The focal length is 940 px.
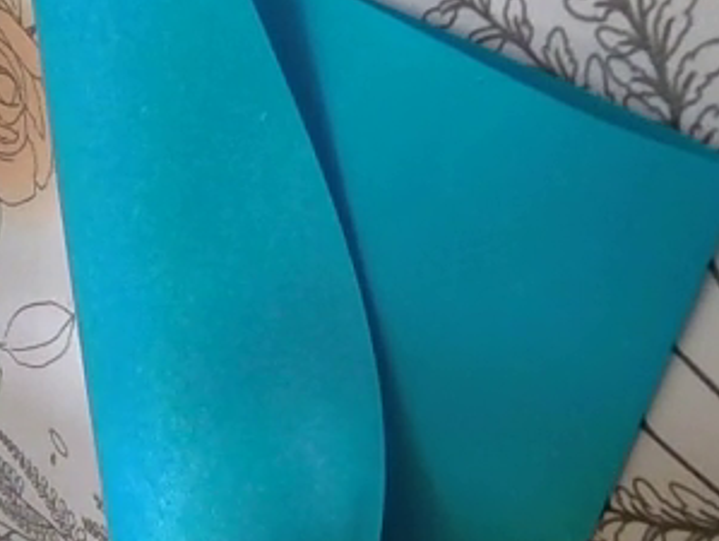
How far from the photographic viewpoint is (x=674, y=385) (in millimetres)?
64

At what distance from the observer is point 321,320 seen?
3.11 inches

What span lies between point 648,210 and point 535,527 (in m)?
0.028

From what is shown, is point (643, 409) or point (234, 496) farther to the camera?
point (234, 496)

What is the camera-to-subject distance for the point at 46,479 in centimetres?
13.4

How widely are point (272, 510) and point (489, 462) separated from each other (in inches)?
0.96

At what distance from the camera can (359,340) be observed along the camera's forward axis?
0.254ft

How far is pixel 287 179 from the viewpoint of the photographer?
7.7cm

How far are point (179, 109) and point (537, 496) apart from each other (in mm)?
44

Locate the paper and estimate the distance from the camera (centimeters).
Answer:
[523, 328], 6.9 centimeters

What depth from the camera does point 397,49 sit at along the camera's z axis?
2.74 inches

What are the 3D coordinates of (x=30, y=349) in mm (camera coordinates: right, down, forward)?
(-44, 11, 126)

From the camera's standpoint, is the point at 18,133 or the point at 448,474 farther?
the point at 18,133

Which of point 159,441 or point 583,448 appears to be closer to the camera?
point 583,448

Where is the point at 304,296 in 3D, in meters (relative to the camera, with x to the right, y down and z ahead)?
(-0.005, 0.002, 0.079)

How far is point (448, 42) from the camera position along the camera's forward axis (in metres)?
0.069

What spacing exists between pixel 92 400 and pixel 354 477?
0.037 meters

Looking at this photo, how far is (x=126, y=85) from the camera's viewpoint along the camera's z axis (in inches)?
3.28
